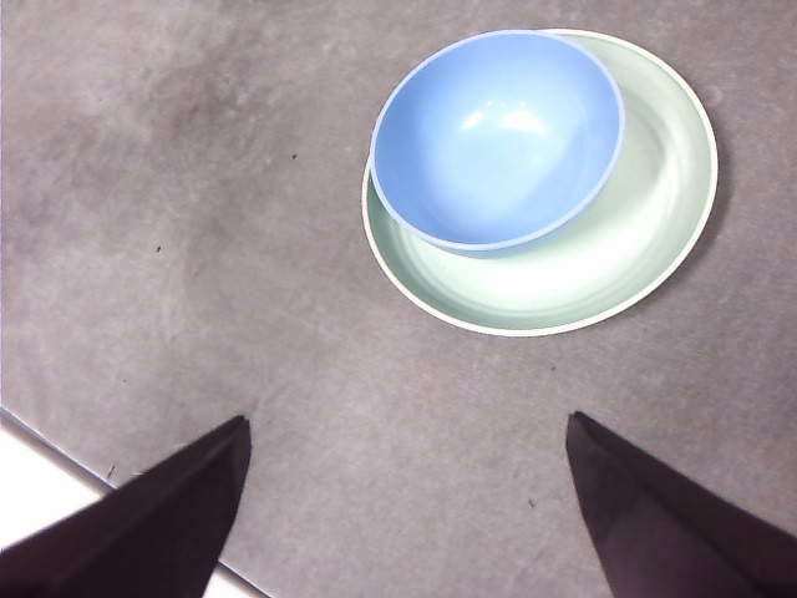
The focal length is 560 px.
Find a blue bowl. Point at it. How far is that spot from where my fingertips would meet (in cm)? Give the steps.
Where the fingertips would meet: pixel (412, 432), depth ≈ 12.3 cm
Blue bowl: pixel (496, 140), depth ≈ 37.4 cm
Forward = object depth - fingertip depth = 37.4 - 12.3 = 25.1 cm
Right of the fingertips ≈ 5.7 cm
Down from the fingertips ≈ -13.4 cm
Distance = sqrt(forward^2 + right^2 + down^2) = sqrt(25.1^2 + 5.7^2 + (-13.4)^2) = 29.0 cm
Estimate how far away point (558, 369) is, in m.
0.308
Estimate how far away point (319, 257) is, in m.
0.377
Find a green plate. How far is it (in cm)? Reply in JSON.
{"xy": [588, 270], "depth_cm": 32.0}
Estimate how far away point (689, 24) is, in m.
0.362
